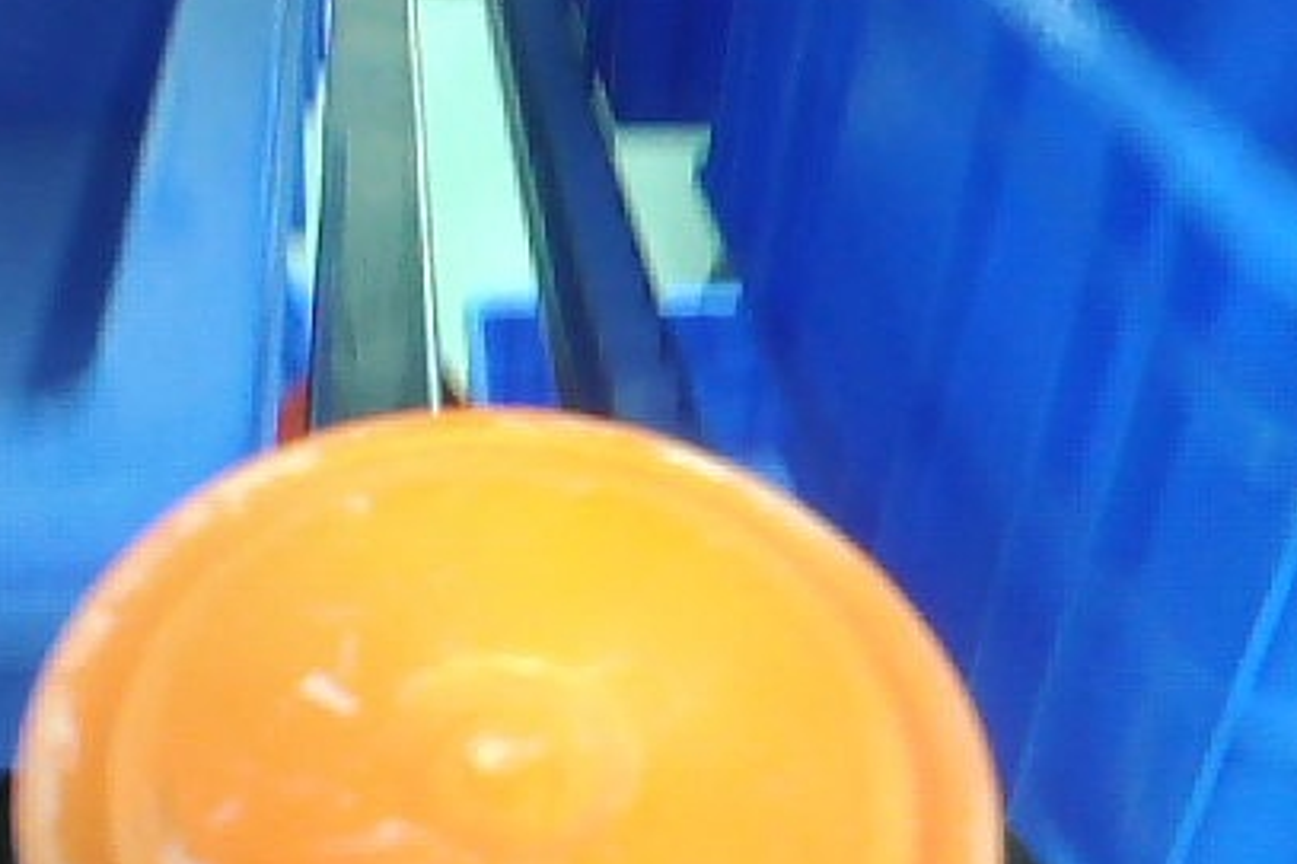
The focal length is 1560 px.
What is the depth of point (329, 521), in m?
0.089
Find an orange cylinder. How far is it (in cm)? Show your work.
Location: (511, 824)
Edges: (17, 832), (999, 832)
Span in pixels = 999 - 17 = 982 px
Actual span: about 4.9 cm
Depth = focal length * actual span / span in pixels = 1560 * 4.9 / 982 = 7.8 cm
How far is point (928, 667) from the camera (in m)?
0.084
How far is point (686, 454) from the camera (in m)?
0.095
